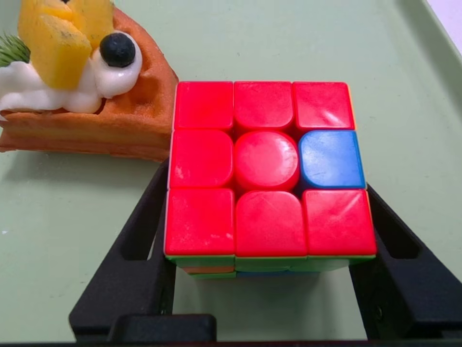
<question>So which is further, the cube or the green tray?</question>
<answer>The green tray</answer>
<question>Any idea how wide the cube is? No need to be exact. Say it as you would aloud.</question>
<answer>Two centimetres</answer>
